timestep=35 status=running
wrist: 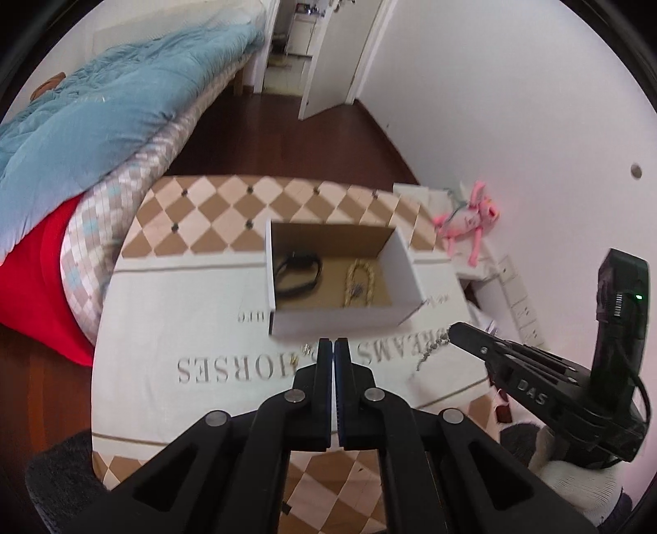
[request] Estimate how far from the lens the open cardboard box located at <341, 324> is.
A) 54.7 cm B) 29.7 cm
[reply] B
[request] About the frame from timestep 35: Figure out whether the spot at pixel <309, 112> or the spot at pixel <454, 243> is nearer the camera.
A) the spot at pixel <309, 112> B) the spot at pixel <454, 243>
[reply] B
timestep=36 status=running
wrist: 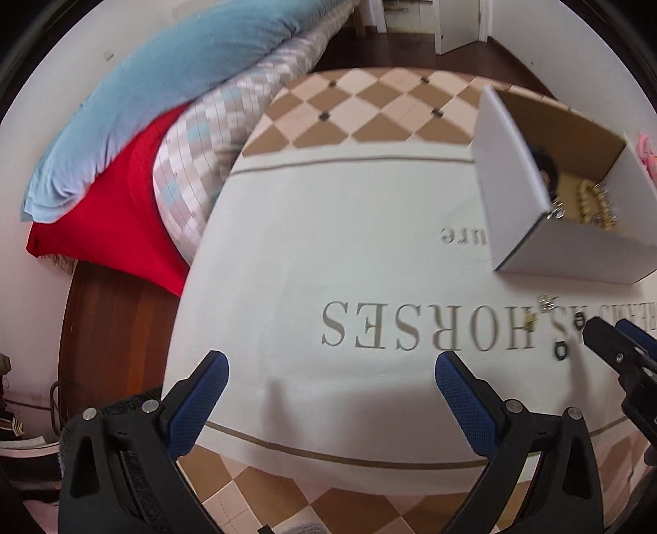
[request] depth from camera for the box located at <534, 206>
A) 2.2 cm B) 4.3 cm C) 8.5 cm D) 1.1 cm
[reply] C
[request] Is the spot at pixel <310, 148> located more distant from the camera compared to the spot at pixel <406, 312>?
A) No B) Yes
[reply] B
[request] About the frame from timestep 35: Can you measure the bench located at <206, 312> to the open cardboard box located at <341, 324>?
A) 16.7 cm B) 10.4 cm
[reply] A
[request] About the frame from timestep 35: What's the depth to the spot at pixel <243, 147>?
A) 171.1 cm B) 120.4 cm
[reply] B
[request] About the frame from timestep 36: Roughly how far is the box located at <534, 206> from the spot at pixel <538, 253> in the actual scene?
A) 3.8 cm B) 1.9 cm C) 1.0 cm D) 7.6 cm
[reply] A
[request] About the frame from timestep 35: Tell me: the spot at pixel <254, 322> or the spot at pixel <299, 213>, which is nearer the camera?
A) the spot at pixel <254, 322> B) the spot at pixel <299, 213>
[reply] A
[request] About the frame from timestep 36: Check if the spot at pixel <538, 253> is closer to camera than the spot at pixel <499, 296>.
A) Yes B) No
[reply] A
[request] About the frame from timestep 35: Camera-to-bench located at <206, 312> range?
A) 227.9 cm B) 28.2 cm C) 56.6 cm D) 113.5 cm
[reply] B
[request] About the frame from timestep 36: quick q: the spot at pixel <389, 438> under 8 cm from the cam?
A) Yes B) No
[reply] B
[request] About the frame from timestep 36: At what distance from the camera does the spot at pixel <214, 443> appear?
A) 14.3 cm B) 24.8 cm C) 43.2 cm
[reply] A
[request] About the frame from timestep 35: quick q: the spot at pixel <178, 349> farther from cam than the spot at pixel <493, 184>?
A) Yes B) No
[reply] B
